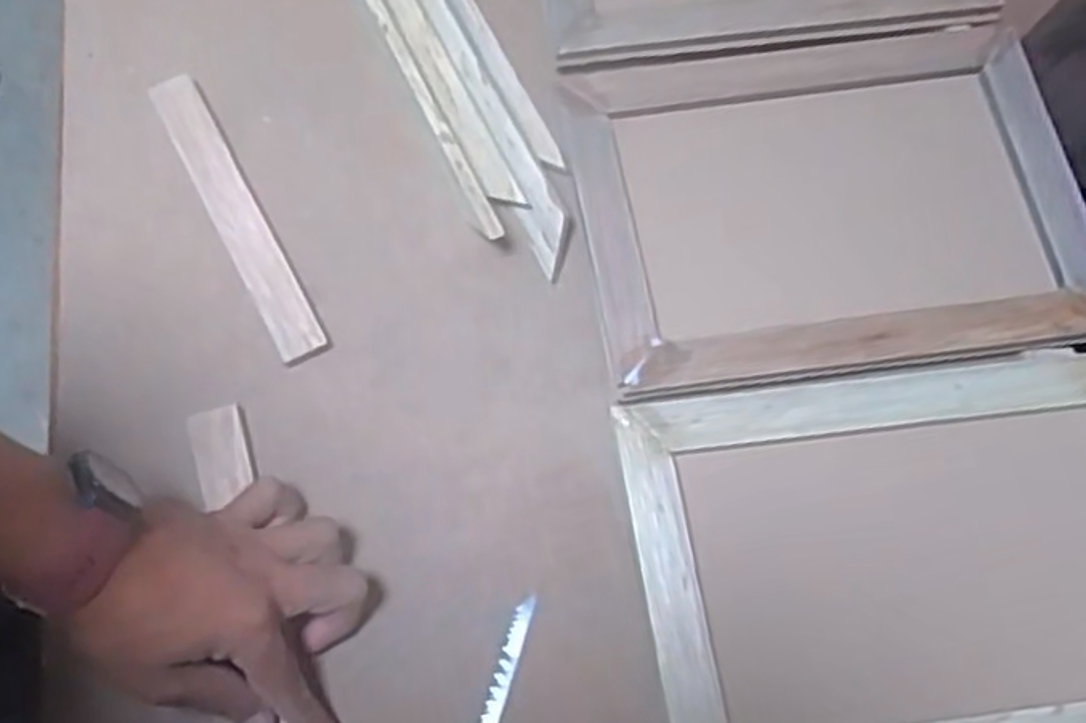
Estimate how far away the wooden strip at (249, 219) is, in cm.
59.2
